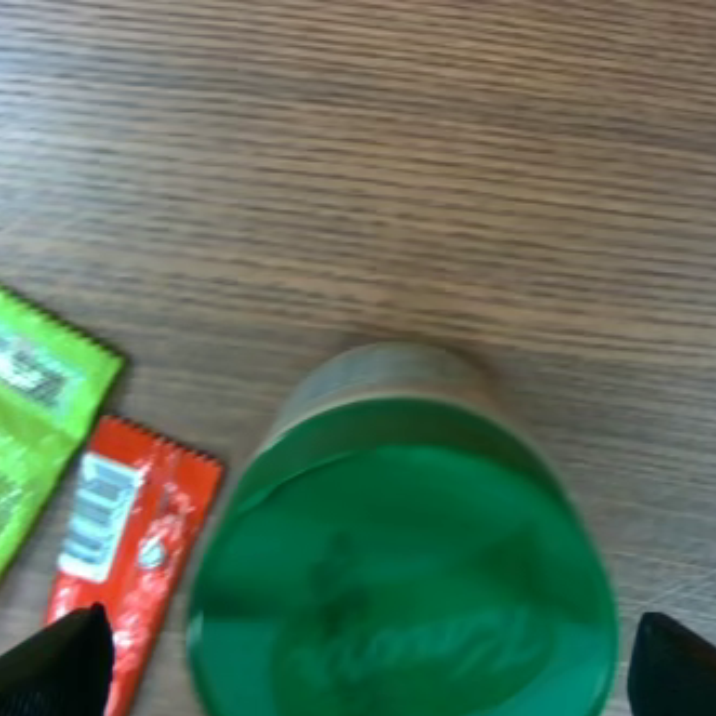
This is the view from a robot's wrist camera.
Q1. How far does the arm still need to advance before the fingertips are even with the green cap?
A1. 0.8 centimetres

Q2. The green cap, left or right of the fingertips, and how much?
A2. right: 0.5 centimetres

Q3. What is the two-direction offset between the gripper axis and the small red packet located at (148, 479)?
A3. left: 5.9 centimetres, then down: 2.8 centimetres

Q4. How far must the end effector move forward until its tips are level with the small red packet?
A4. 8.6 centimetres

